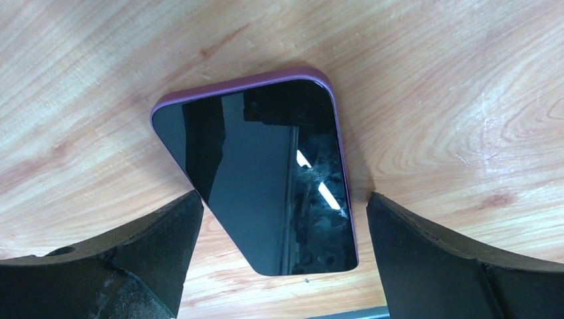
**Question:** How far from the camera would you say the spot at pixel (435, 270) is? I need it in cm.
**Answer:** 8.2 centimetres.

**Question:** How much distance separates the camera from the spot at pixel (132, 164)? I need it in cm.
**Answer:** 14.0 centimetres.

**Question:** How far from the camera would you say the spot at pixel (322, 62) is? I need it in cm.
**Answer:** 10.1 centimetres.

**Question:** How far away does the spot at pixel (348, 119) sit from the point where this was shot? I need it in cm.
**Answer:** 11.8 centimetres.

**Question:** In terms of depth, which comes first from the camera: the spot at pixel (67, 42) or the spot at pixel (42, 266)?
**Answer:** The spot at pixel (42, 266).

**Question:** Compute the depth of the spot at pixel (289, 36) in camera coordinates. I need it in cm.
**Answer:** 9.5 centimetres.

